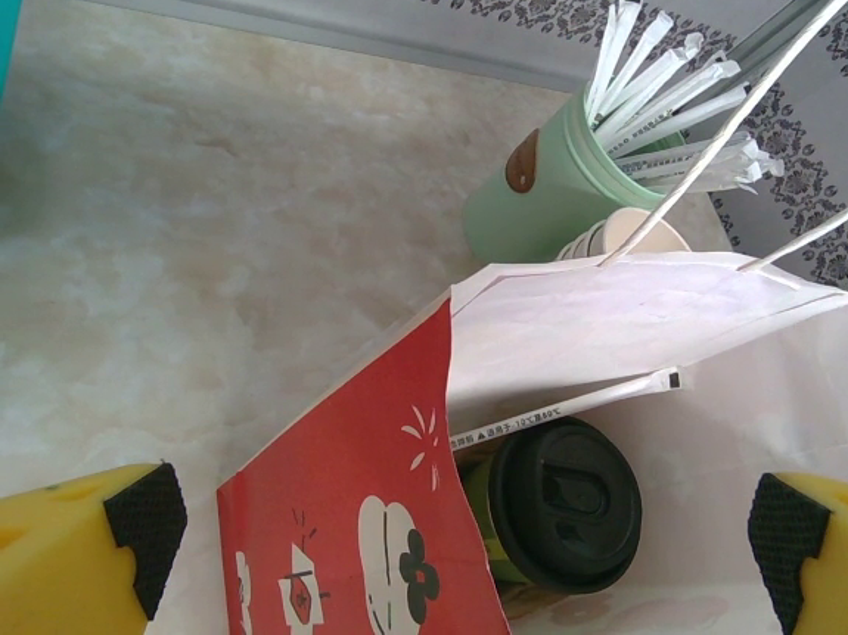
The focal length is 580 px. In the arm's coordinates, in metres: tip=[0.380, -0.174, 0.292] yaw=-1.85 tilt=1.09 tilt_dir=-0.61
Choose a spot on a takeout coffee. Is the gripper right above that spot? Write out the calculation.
Takeout coffee: at (565, 506)
Where the gripper would land: (181, 582)
Gap right in the picture ≈ 0.147 m
Gap up in the picture ≈ 0.034 m
Picture right, in the arm's axes = (cos(yaw), sin(yaw)) = (cos(-1.85), sin(-1.85)) = (-0.276, -0.961)
Picture up, in the arm's axes = (-sin(yaw), cos(yaw)) = (0.961, -0.276)
Move = gap right × picture right + gap up × picture up = 0.147 × (-0.276, -0.961) + 0.034 × (0.961, -0.276) = (-0.008, -0.151) m
Goal = tip + move = (0.380, -0.174) + (-0.008, -0.151) = (0.372, -0.325) m
Distance to move = √((-0.008)² + (-0.151)²) = 0.151 m
Lined up (within 0.02 m)? 0.151 ≥ 0.02, so no
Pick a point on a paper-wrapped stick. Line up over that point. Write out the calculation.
Paper-wrapped stick: at (568, 411)
Where the gripper would land: (181, 582)
Gap right in the picture ≈ 0.151 m
Gap up in the picture ≈ 0.081 m
Picture right, in the arm's axes = (cos(yaw), sin(yaw)) = (cos(-1.85), sin(-1.85)) = (-0.276, -0.961)
Picture up, in the arm's axes = (-sin(yaw), cos(yaw)) = (0.961, -0.276)
Move = gap right × picture right + gap up × picture up = 0.151 × (-0.276, -0.961) + 0.081 × (0.961, -0.276) = (0.036, -0.167) m
Goal = tip + move = (0.380, -0.174) + (0.036, -0.167) = (0.416, -0.341) m
Distance to move = √(0.036² + (-0.167)²) = 0.171 m
Already lined up (within 0.02 m)? 0.171 ≥ 0.02, so no
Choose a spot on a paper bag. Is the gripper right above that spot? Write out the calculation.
Paper bag: at (693, 370)
Where the gripper would land: (181, 582)
Gap right in the picture ≈ 0.203 m
Gap up in the picture ≈ 0.101 m
Picture right, in the arm's axes = (cos(yaw), sin(yaw)) = (cos(-1.85), sin(-1.85)) = (-0.276, -0.961)
Picture up, in the arm's axes = (-sin(yaw), cos(yaw)) = (0.961, -0.276)
Move = gap right × picture right + gap up × picture up = 0.203 × (-0.276, -0.961) + 0.101 × (0.961, -0.276) = (0.041, -0.223) m
Goal = tip + move = (0.380, -0.174) + (0.041, -0.223) = (0.421, -0.397) m
Distance to move = √(0.041² + (-0.223)²) = 0.227 m
Lined up (within 0.02 m)? 0.227 ≥ 0.02, so no
